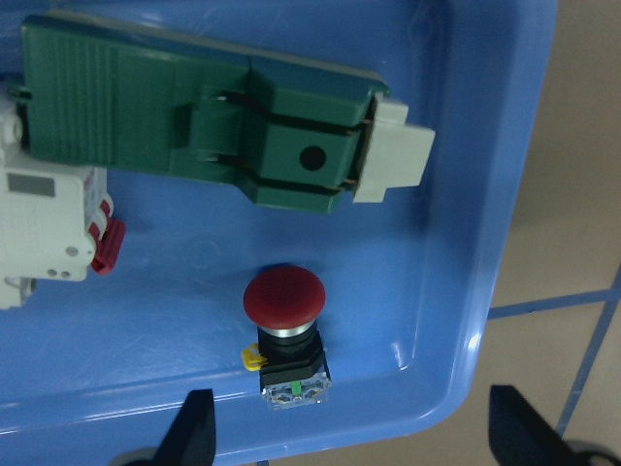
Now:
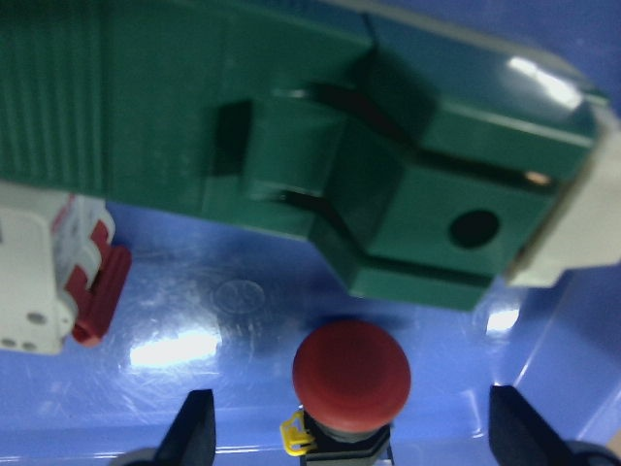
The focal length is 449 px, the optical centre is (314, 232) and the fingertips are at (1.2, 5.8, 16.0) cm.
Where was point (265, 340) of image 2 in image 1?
[225, 289]
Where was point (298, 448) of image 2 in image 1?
[255, 365]
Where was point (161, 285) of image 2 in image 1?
[147, 249]
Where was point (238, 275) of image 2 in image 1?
[200, 236]
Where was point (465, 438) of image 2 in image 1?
[393, 371]
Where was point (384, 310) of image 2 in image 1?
[307, 256]
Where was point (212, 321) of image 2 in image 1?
[185, 275]
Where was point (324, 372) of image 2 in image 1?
[264, 296]
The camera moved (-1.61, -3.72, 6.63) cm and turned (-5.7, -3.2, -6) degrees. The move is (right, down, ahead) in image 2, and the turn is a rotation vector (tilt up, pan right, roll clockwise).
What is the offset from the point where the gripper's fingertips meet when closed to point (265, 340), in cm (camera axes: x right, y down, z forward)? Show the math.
Match in image 1: (225, 289)
Lens distortion: small
Without the rotation = (225, 289) rotated by (5.7, 3.2, 6) degrees = (248, 236)
Disparity in y = 236 - 340 = -104 px
Pixels from centre = 236 - 232 = 4 px
Depth = (focal length * move down - pixels from centre * move ahead) / disparity = (449 * (-3.72) - 4 * 6.63) / (-104) = (-1670.28 - 26.52) / (-104) = -1696.8 / (-104) = 16.3 cm
Right of the camera = (x - centre x) * depth / focal length = (265 - 314) * 16.3 / 449 = -1.8 cm
Down from the camera = (y - centre y) * depth / focal length = (340 - 232) * 16.3 / 449 = 3.9 cm
From the fingertips = (right, down, depth) - fingertips = (-1.8, 3.9, 16.3) - (1.2, 5.8, 16.0) = (-3.0, -1.9, 0.3) cm
If I closed now, would that point be between the fingertips? no
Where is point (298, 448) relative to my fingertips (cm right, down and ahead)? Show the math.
Match in image 1: (255, 365)
Lens distortion: small
Without the rotation = (255, 365) rotated by (5.7, 3.2, 6) degrees = (271, 312)
Disparity in y = 312 - 448 = -136 px
Pixels from centre = 312 - 232 = 80 px
Depth = (focal length * move down - pixels from centre * move ahead) / disparity = (449 * (-3.72) - 80 * 6.63) / (-136) = (-1670.28 - 530.4) / (-136) = -2200.68 / (-136) = 16.2 cm
Right of the camera = (x - centre x) * depth / focal length = (298 - 314) * 16.2 / 449 = -0.6 cm
Down from the camera = (y - centre y) * depth / focal length = (448 - 232) * 16.2 / 449 = 7.8 cm
From the fingertips = (right, down, depth) - fingertips = (-0.6, 7.8, 16.2) - (1.2, 5.8, 16.0) = (-1.8, 2.0, 0.2) cm
If I closed now, would that point be between the fingertips? no
